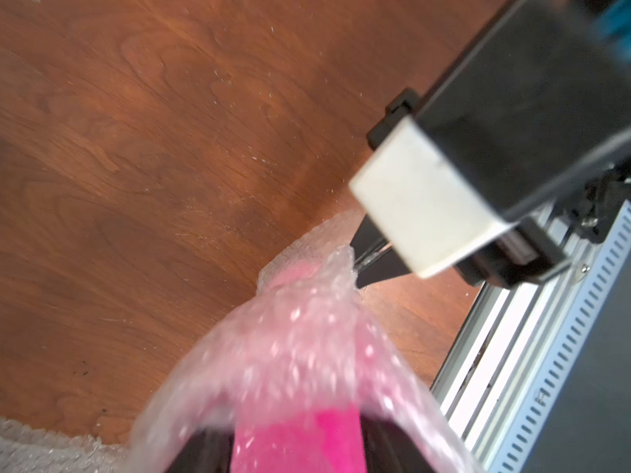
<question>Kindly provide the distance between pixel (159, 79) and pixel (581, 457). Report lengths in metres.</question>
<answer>0.593</answer>
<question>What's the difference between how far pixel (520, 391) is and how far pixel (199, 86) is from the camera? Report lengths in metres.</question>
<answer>0.084</answer>
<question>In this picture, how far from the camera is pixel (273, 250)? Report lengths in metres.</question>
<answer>0.241</answer>
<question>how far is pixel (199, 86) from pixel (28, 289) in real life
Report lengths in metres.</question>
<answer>0.206</answer>
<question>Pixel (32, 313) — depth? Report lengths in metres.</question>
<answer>0.197</answer>
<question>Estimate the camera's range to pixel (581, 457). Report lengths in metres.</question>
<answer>0.330</answer>
